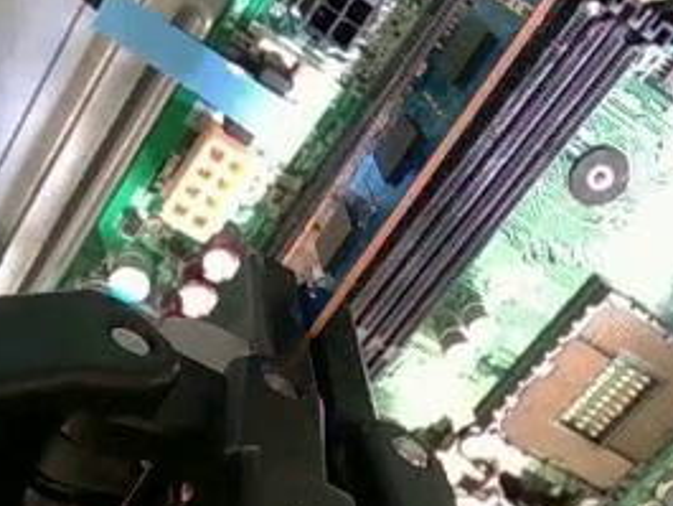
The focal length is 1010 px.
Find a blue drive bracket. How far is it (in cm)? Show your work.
Pixel: (133, 26)
Edge pixels: (101, 4), (282, 126)
Apparent size = sqrt((282 - 101)^2 + (126 - 4)^2) = 218 px
Physical size ≈ 3.6 cm
Depth = focal length * physical size / apparent size = 1010 * 3.6 / 218 = 16.7 cm
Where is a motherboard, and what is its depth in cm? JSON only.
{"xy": [659, 52], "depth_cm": 18.8}
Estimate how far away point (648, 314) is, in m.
0.216
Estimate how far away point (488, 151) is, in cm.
19.1
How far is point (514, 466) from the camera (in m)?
0.235
